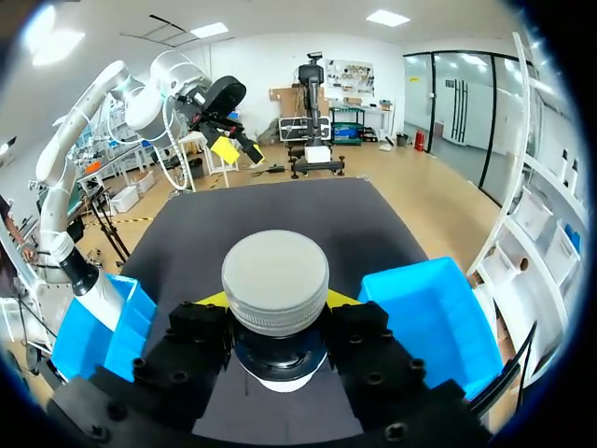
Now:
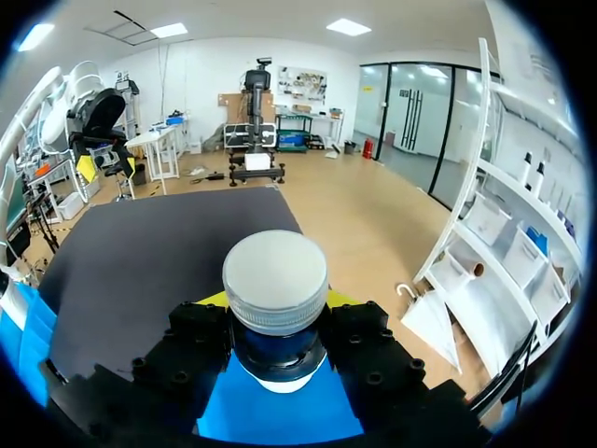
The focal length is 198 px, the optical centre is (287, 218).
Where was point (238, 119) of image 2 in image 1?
[296, 113]
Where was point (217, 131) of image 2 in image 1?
[271, 125]
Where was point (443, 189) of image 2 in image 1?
[492, 183]
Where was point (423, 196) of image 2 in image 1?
[473, 190]
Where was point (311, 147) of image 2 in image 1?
[364, 139]
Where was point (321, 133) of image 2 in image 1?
[373, 125]
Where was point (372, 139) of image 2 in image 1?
[423, 131]
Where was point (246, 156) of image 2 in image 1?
[306, 149]
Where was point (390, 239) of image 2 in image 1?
[445, 232]
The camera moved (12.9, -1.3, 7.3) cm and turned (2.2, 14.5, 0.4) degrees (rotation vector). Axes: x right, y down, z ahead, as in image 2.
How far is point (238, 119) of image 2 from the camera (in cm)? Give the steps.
In image 1: (296, 113)
Lens distortion: too large to triangulate
Depth by eye ≈ 343.4 cm
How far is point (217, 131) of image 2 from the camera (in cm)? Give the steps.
In image 1: (271, 125)
Lens distortion: too large to triangulate
Depth by eye ≈ 351.5 cm
